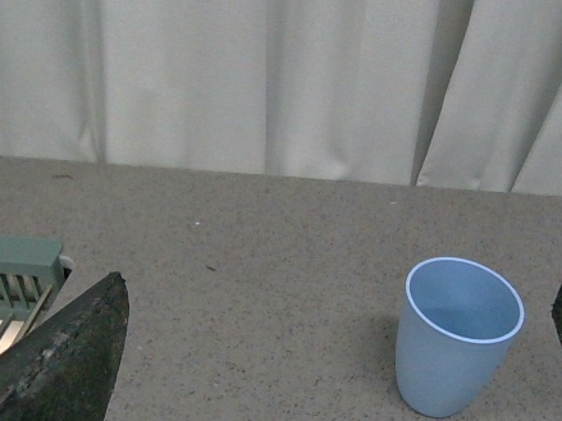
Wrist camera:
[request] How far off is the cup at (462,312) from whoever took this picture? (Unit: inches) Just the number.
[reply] 15.5
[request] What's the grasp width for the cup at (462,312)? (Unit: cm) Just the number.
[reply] 7.0
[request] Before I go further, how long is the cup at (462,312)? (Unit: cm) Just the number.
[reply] 11.6
